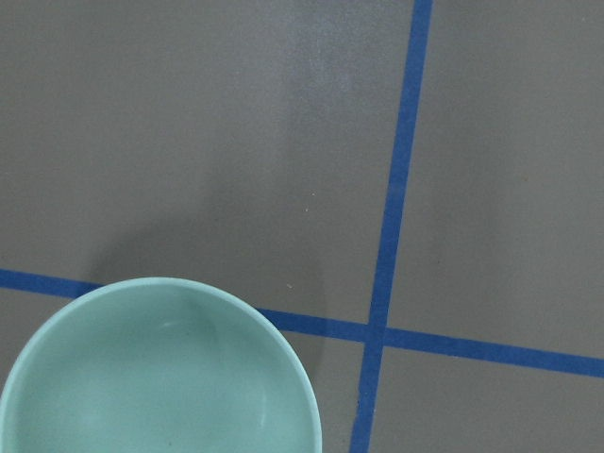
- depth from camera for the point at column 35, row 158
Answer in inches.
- 9.4 in, roughly.
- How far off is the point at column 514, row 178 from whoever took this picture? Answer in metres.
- It's about 0.236 m away.
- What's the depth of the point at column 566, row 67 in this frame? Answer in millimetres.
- I'd estimate 238 mm.
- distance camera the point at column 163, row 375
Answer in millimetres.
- It's roughly 227 mm from the lens.
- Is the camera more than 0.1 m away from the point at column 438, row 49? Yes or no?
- Yes
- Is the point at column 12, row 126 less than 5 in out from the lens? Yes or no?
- No
